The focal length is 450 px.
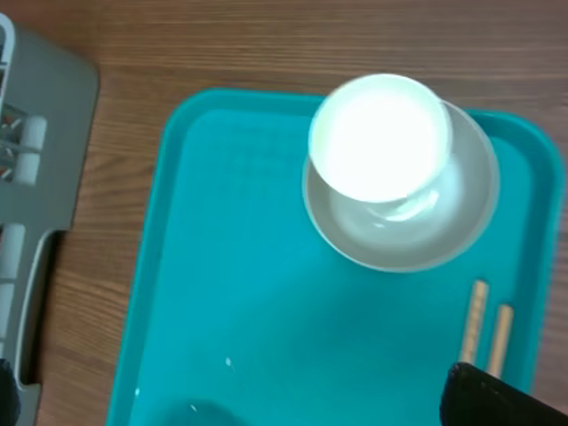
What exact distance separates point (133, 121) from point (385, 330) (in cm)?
29.2

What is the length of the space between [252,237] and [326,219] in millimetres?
77

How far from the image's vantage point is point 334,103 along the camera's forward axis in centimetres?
27.6

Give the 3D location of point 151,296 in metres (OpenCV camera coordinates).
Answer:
(-0.120, 0.075, 0.387)

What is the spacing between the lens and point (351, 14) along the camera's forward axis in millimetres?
376

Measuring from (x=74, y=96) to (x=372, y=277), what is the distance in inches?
12.36

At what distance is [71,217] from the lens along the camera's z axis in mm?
417

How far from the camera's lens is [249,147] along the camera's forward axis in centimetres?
38.1

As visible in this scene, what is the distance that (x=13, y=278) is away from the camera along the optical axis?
0.364m

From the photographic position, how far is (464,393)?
0.297 feet

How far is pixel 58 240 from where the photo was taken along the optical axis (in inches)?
16.62

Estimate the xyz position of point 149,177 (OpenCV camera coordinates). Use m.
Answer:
(-0.126, -0.033, 0.405)

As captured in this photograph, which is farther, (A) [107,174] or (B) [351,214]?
(A) [107,174]

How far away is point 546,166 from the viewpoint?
1.047 feet

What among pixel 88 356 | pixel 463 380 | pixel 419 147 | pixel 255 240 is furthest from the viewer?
pixel 88 356

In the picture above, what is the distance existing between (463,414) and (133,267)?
355 millimetres

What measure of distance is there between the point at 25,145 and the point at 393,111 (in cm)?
29.9

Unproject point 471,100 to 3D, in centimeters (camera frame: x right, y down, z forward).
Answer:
(13.6, -8.2, 34.8)

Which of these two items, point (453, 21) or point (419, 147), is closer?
point (419, 147)

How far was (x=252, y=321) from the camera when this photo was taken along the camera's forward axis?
365mm

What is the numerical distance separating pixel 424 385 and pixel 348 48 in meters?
0.266

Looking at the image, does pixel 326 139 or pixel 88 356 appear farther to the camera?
pixel 88 356

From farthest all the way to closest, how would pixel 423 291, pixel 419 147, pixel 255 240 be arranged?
1. pixel 255 240
2. pixel 423 291
3. pixel 419 147
